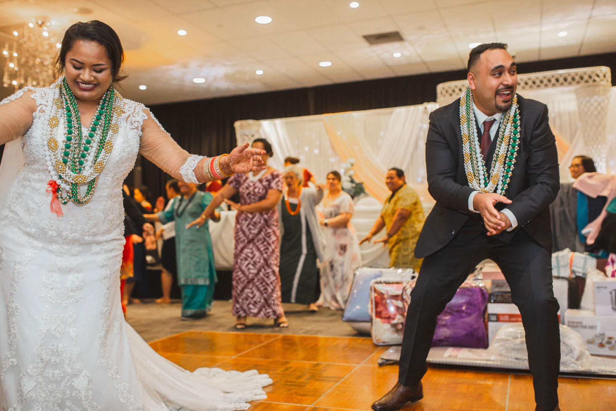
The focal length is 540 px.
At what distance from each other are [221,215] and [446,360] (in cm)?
483

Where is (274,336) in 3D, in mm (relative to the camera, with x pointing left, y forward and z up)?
(259, 4234, -1026)

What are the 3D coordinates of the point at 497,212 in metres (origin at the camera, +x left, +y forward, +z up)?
(-0.65, 1.86, -0.02)

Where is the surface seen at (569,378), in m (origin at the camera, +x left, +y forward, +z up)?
(-1.33, 2.77, -0.88)

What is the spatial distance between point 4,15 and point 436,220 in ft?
19.2

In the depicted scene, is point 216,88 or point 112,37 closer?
point 112,37

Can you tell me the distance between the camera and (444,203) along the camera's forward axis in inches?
83.6

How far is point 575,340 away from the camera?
9.36 feet

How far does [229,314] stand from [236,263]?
1.07m

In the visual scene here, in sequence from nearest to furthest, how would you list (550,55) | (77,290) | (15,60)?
(77,290)
(15,60)
(550,55)

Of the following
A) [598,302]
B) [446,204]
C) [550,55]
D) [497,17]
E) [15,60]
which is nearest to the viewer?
[446,204]

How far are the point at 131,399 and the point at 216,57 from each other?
21.8ft

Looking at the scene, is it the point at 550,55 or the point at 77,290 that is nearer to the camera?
the point at 77,290

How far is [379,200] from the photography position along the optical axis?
29.0ft

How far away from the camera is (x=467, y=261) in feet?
7.08

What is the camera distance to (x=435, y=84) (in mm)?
9195

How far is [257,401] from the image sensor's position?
2.53m

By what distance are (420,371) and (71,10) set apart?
5560 mm

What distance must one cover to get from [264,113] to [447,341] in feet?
25.8

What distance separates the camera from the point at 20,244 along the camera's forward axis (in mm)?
1720

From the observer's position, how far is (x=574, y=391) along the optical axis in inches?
100

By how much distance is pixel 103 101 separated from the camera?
1.86m

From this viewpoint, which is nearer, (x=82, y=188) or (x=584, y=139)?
(x=82, y=188)
